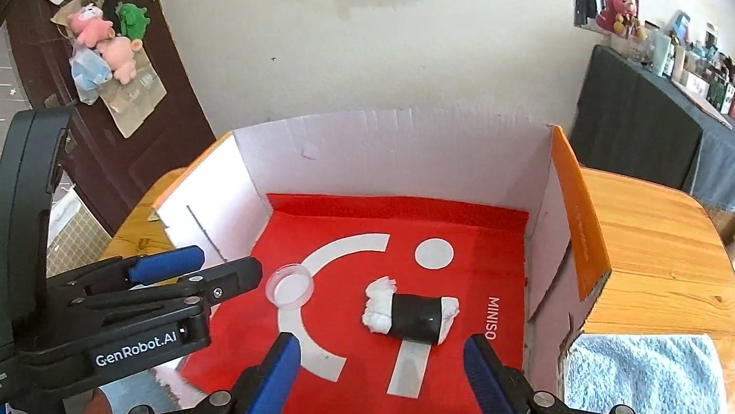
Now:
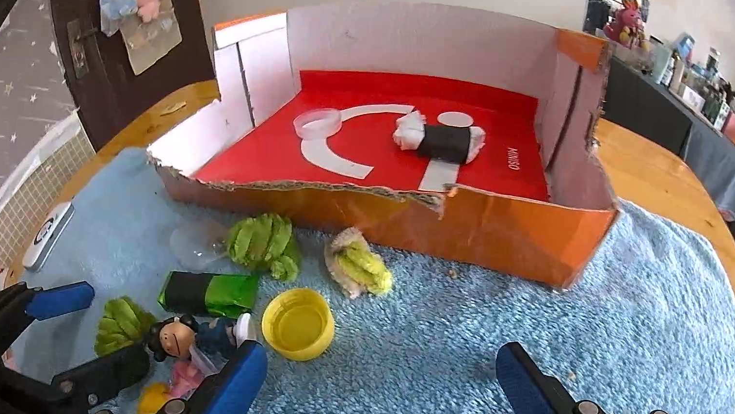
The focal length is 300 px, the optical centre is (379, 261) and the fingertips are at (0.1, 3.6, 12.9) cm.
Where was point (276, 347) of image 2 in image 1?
out of view
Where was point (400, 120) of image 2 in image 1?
[369, 292]
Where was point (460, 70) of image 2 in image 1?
[439, 185]
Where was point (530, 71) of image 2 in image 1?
[518, 180]
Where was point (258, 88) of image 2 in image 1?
[225, 237]
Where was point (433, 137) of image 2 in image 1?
[402, 318]
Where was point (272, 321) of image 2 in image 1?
out of view
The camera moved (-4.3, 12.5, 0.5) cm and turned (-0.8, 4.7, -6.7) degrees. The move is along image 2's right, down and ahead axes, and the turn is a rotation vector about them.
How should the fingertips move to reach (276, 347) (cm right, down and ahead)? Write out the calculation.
Same point in image 1: out of view, so can't triangulate
Depth by eye ≈ 11.3 cm
Right of the camera ≈ -4.2 cm
Down from the camera ≈ 3.5 cm
From the fingertips = (right, down, depth) - fingertips = (-4.2, 3.5, 11.3) - (0.1, 3.6, 12.9) = (-4.3, -0.1, -1.6) cm
Between the fingers? maybe
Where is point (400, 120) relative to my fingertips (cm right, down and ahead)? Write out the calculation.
Same point in image 1: (369, 292)
Lens distortion: too large to triangulate
Depth by eye ≈ 21.2 cm
Right of the camera ≈ 1.6 cm
Down from the camera ≈ -10.8 cm
From the fingertips = (right, down, depth) - fingertips = (1.6, -10.8, 21.2) - (0.1, 3.6, 12.9) = (1.5, -14.4, 8.3) cm
Between the fingers? no
